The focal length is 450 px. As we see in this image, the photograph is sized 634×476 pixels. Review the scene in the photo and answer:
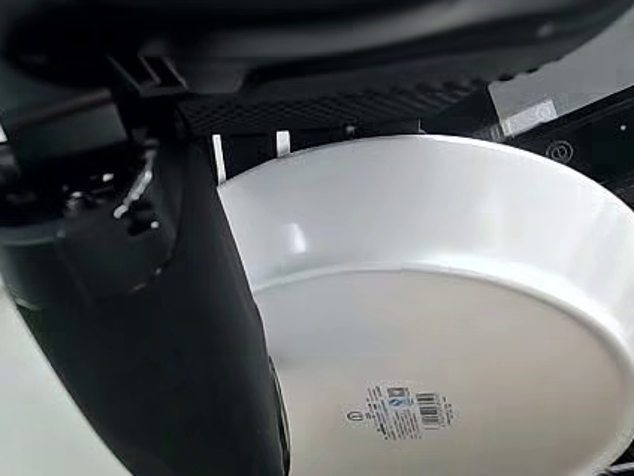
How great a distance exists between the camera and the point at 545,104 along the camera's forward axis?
28.9cm

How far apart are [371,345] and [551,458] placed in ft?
0.278

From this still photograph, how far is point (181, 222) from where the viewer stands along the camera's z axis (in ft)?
0.198

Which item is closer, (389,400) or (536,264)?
(536,264)

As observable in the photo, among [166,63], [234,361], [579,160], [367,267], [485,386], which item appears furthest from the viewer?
[579,160]

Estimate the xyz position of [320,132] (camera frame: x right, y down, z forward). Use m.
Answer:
(0.001, -0.023, 0.100)

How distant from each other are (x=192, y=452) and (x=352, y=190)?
62 millimetres

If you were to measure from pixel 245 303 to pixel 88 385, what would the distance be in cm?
2.8

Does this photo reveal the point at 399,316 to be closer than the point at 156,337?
No

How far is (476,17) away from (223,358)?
5.7 centimetres

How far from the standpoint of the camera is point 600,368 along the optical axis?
0.401 ft

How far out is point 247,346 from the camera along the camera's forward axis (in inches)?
2.99

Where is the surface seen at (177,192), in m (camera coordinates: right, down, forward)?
(-0.019, -0.006, 0.060)

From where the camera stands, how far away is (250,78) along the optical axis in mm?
55

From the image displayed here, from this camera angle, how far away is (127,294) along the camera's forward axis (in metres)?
0.059

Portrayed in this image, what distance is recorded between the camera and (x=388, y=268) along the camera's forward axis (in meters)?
0.101

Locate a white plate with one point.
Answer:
(452, 343)

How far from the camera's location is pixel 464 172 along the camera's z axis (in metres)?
0.100
